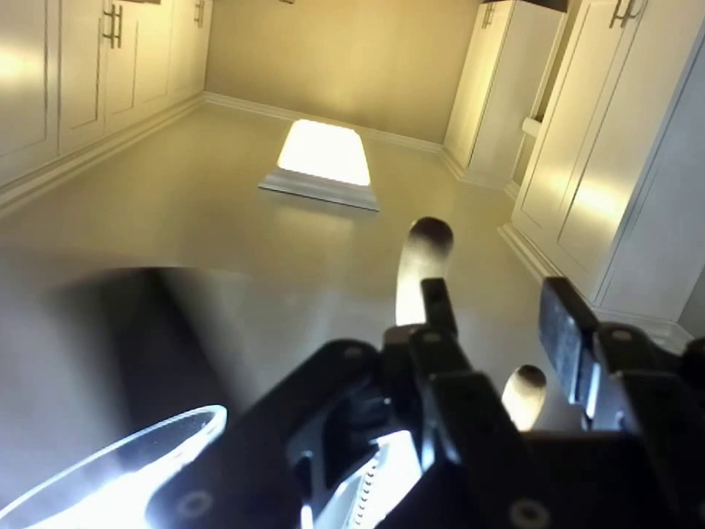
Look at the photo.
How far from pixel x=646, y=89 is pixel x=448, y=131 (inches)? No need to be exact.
Somewhere around 107 inches.
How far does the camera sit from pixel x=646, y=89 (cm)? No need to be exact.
About 163 centimetres.
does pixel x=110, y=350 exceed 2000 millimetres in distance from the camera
no
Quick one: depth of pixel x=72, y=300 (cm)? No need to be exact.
132 centimetres or so.
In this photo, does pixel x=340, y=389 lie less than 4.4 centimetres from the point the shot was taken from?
no
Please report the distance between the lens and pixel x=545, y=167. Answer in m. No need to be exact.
Pixel x=545, y=167 sits about 2.30 metres away.
